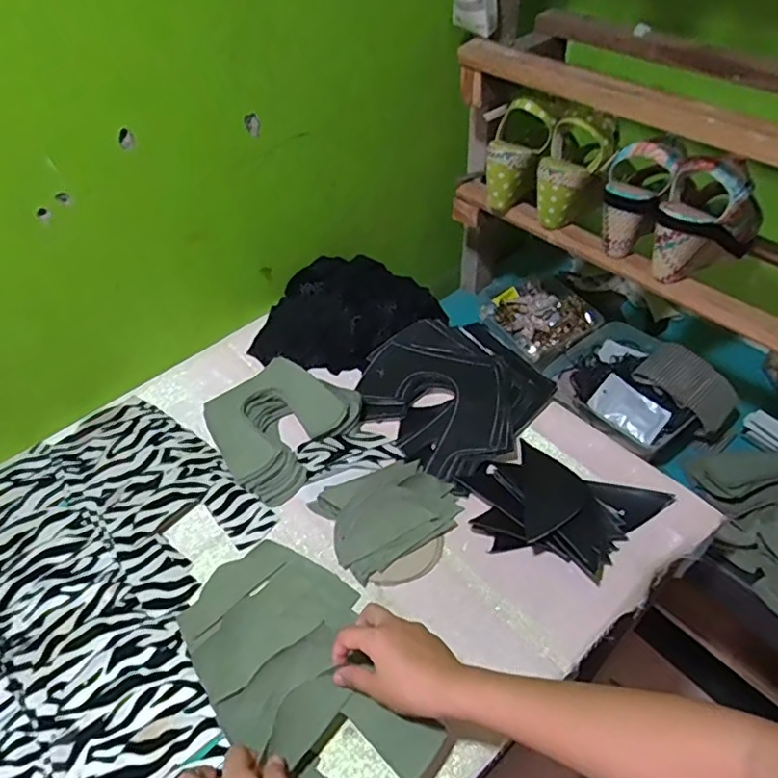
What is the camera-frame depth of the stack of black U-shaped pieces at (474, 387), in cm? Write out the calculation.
Edge pixels: (384, 342), (513, 449)
Physical size parallel to the image plane ~ 21.1 cm
Size in pixels = sqrt((513 - 384)**2 + (449 - 342)**2) = 168 px
Focal length ~ 600 px
Distance from the camera = focal length * physical size / size in pixels = 600 * 21.1 / 168 = 75.4 cm
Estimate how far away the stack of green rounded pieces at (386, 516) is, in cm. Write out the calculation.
Edge pixels: (337, 561), (453, 487)
Physical size parallel to the image plane ~ 14.7 cm
Size in pixels = sqrt((453 - 337)**2 + (561 - 487)**2) = 138 px
Distance from the camera = focal length * physical size / size in pixels = 600 * 14.7 / 138 = 63.9 cm
